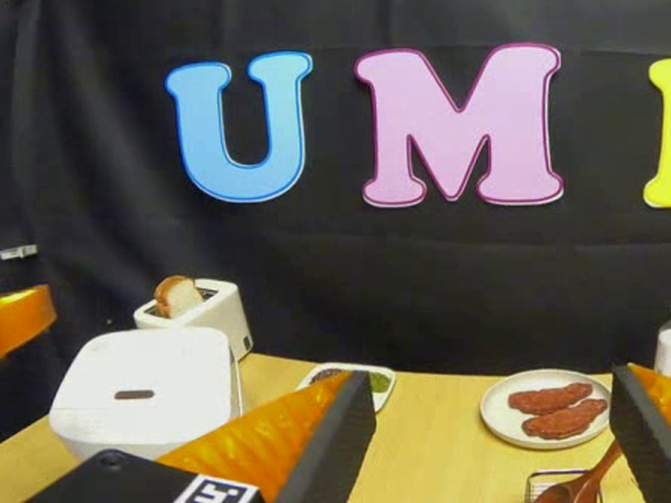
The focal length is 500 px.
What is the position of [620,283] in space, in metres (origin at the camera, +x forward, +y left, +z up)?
(0.758, -0.496, -0.082)

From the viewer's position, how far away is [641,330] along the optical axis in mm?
773

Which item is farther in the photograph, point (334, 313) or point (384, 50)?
point (334, 313)

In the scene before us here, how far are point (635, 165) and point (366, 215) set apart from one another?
0.484 meters

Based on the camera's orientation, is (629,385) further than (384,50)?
No

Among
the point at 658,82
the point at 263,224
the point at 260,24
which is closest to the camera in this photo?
the point at 658,82

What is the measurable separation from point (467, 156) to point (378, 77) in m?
0.218

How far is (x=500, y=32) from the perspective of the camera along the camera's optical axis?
26.95 inches

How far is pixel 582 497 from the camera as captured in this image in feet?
1.233

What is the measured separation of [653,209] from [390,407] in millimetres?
582

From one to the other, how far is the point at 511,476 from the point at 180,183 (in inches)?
32.63

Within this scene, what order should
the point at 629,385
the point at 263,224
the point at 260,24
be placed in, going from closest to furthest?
the point at 629,385
the point at 260,24
the point at 263,224

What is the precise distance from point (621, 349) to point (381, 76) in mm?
733

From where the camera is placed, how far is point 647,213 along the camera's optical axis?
70.1 centimetres

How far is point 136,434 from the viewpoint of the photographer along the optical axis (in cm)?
44.2

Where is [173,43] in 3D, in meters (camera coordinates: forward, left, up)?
(0.867, 0.360, 0.443)

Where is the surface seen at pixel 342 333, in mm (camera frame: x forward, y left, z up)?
(979, -7, -187)

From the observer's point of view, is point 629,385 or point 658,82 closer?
point 629,385

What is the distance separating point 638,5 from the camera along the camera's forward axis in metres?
0.590

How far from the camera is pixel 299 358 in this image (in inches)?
40.92

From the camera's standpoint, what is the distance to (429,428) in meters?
0.670

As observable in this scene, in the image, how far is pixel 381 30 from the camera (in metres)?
0.748

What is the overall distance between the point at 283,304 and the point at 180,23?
0.670m
